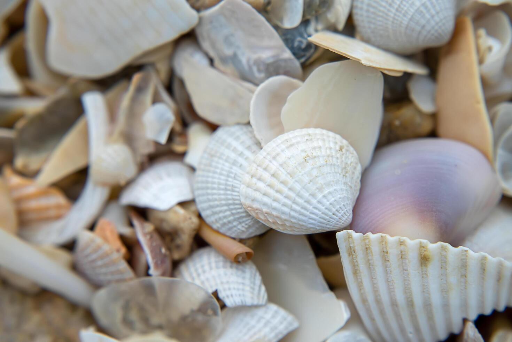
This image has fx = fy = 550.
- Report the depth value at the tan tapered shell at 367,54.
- 10.3 cm
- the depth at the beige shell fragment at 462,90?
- 10.9 cm
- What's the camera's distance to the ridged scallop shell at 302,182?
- 9.2 cm
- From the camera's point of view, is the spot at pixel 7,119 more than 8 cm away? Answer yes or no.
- Yes
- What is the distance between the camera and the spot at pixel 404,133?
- 11.4 cm
